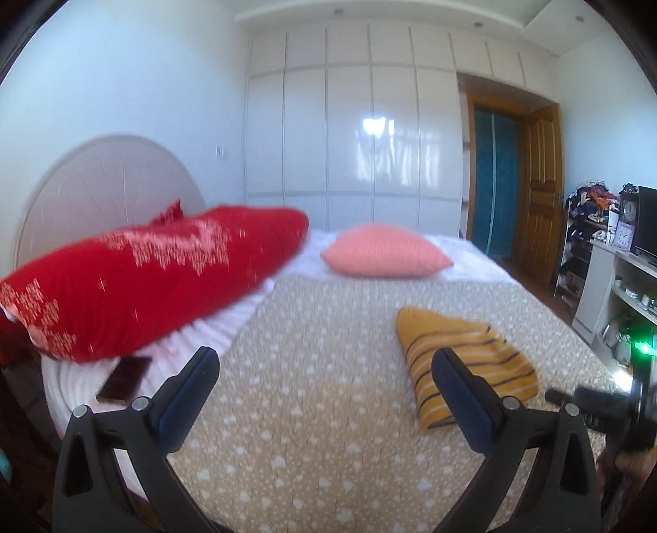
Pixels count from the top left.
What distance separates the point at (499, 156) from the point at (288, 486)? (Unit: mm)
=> The 3D distance between the point at (499, 156) and the point at (288, 486) comes to 3792 mm.
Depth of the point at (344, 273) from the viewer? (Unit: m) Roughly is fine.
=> The point at (344, 273) appears at a camera distance of 0.82 m.
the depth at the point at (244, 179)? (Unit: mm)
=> The camera is separated from the point at (244, 179) by 2384 mm.
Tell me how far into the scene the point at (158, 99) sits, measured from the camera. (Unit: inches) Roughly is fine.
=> Looking through the camera, the point at (158, 99) is about 42 in away.
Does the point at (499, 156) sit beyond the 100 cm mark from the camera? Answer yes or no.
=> Yes.
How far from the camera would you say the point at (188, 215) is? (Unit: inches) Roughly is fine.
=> Relative to the camera, the point at (188, 215) sits at a depth of 64 in.
